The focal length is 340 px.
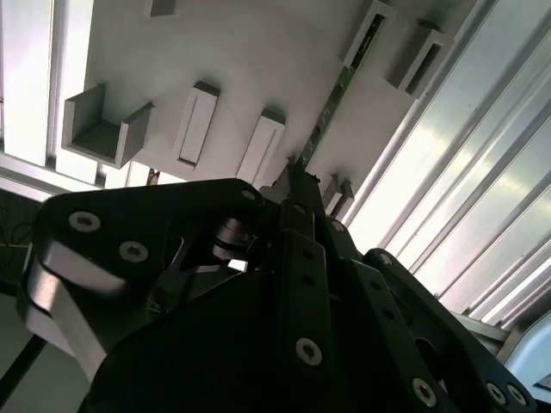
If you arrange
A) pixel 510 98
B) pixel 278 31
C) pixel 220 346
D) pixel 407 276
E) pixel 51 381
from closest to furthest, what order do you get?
pixel 220 346 < pixel 407 276 < pixel 278 31 < pixel 510 98 < pixel 51 381

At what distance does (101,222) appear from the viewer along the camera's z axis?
0.077 meters

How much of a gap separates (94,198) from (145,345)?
0.039m

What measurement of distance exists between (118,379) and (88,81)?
22.9 centimetres

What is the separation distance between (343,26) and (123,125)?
14.3cm

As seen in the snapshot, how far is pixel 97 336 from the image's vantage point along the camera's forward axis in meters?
0.066

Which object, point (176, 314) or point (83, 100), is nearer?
point (176, 314)

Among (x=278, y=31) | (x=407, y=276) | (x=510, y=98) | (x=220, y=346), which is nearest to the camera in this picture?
(x=220, y=346)

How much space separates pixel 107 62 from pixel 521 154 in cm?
29.5

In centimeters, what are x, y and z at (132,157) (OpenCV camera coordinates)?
(-9.7, -3.2, 23.3)

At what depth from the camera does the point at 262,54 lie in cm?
21.2

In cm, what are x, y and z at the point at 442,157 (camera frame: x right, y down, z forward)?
(12.4, -3.5, 25.0)

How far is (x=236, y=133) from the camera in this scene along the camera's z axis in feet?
0.785

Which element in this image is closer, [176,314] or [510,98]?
[176,314]

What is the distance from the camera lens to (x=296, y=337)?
0.066 metres

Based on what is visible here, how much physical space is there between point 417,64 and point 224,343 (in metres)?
0.185

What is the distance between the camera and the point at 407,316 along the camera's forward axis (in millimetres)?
107

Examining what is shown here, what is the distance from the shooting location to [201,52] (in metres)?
0.213

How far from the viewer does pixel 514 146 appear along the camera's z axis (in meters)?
0.243

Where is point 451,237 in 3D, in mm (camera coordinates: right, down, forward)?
(150, 28, 287)

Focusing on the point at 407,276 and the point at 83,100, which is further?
the point at 83,100

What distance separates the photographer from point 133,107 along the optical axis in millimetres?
235

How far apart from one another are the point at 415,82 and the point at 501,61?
0.222 feet
